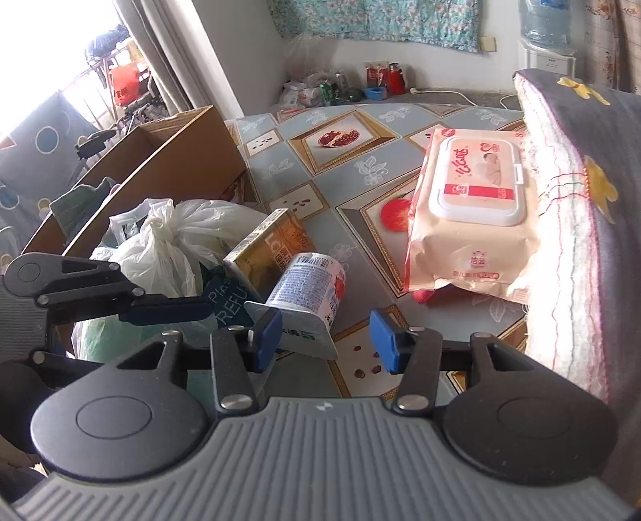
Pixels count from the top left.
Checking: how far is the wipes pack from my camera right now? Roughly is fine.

21cm.

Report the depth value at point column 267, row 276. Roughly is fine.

24cm.

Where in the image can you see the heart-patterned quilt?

No heart-patterned quilt in view.

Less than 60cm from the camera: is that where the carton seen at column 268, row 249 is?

Yes.

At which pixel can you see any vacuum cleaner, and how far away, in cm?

Not found.

